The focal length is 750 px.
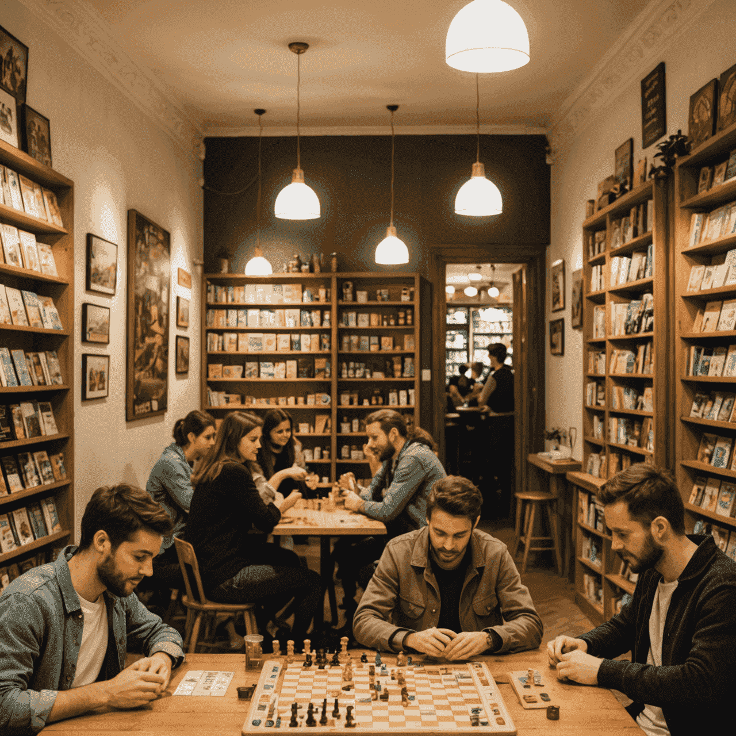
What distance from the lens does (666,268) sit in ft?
14.6

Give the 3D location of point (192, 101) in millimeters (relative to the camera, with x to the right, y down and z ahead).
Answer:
(-1622, -2459, 6917)

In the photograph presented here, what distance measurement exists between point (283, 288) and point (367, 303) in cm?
90

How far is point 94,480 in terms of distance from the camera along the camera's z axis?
16.5 feet

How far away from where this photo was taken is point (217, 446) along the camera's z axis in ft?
14.8

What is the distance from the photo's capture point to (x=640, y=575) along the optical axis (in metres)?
2.47

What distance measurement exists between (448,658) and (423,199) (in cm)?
613

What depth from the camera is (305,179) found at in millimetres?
7720

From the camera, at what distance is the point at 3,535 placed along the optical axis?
3581 mm

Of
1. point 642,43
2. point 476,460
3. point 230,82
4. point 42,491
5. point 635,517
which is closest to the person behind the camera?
point 635,517

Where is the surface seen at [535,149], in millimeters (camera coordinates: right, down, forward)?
(1722, -2251, 7783)

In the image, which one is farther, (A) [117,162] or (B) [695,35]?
(A) [117,162]

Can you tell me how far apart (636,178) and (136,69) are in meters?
3.84

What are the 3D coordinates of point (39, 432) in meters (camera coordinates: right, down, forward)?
(-1.76, 0.34, 3.99)

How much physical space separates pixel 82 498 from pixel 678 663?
377 cm

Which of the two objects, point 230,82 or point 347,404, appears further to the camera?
point 347,404

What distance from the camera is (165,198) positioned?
674cm

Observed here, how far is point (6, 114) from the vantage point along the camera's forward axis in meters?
3.84

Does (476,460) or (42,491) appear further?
(476,460)

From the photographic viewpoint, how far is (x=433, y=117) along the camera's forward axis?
7.41m

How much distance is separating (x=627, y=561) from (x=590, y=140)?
5.08 meters

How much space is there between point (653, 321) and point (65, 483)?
3.58 meters

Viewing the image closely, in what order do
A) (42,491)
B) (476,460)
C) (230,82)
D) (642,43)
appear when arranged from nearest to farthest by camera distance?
(42,491) < (642,43) < (230,82) < (476,460)
